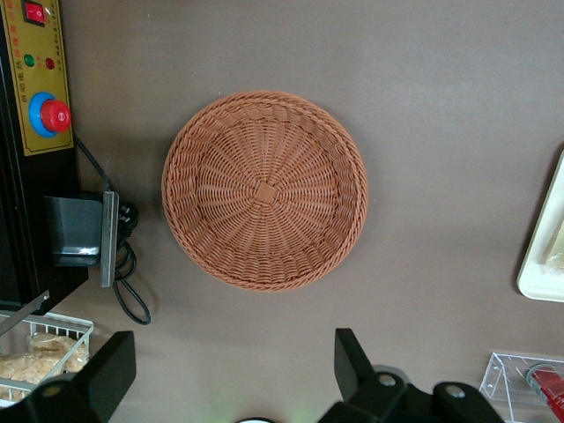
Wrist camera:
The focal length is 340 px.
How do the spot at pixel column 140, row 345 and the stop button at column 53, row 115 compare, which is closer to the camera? The stop button at column 53, row 115, by the look of it.
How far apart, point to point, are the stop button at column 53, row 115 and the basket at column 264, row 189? About 297 mm.
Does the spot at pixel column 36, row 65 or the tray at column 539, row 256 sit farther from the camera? The tray at column 539, row 256, by depth.
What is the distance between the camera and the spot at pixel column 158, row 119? Approximately 513 mm.
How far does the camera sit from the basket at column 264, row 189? It's roughly 521 mm from the lens.
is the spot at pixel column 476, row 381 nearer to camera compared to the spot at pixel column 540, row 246 No
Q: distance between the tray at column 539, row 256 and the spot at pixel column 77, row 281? Best guess: 749 mm.
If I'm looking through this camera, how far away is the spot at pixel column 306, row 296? The spot at pixel column 306, row 296 sits about 595 mm away.
